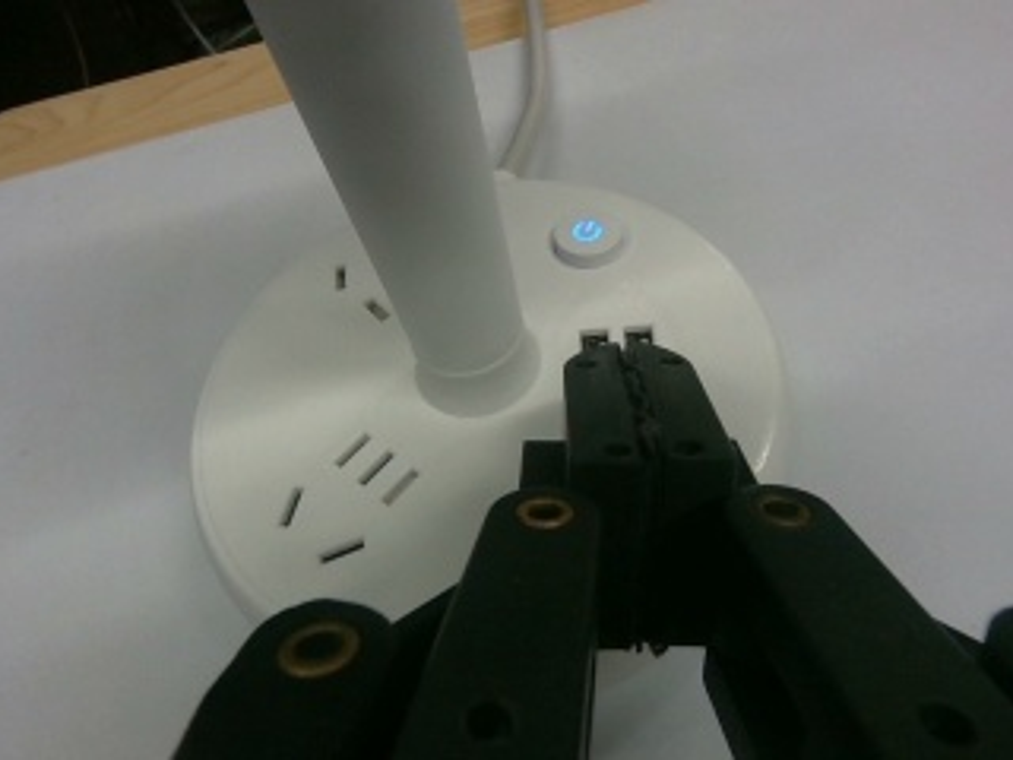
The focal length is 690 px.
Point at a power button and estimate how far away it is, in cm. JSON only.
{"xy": [587, 232], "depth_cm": 15.0}
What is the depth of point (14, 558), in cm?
15.5
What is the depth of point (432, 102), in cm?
8.1
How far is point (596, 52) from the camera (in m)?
0.251
